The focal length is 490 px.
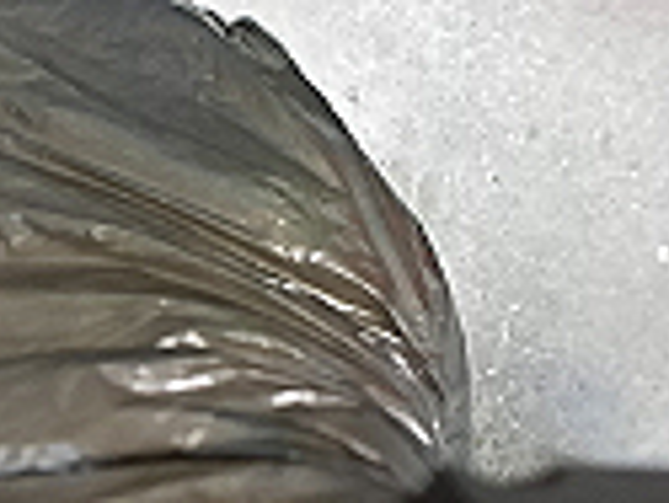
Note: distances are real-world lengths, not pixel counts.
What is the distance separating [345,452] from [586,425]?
620 millimetres

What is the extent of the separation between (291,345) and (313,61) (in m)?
0.404

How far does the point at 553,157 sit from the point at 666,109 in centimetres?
24.1

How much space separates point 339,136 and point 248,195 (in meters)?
0.040

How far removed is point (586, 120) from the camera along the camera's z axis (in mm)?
639

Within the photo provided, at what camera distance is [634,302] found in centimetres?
67.6

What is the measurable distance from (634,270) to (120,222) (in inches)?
28.10

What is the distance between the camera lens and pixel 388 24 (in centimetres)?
50.2

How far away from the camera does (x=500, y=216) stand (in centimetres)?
56.7

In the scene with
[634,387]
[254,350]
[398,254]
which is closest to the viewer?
[254,350]

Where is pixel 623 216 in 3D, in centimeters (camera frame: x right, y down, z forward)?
(37.3, -4.5, 67.0)

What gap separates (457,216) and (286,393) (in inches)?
17.93

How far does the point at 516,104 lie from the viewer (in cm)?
58.2

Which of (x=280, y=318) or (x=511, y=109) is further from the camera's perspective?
(x=511, y=109)

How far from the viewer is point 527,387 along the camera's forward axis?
1.900 feet

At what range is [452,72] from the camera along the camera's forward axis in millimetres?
539

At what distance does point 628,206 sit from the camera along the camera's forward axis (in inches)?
26.61

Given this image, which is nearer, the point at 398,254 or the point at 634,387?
the point at 398,254

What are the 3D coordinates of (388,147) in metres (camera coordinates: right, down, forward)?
(0.053, -0.106, 0.498)

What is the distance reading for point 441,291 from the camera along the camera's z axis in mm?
149

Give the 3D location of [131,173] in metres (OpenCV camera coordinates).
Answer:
(-0.056, -0.021, 0.129)

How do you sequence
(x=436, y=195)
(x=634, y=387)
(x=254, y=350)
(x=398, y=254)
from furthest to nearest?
(x=634, y=387)
(x=436, y=195)
(x=398, y=254)
(x=254, y=350)

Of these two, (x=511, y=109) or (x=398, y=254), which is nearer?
(x=398, y=254)
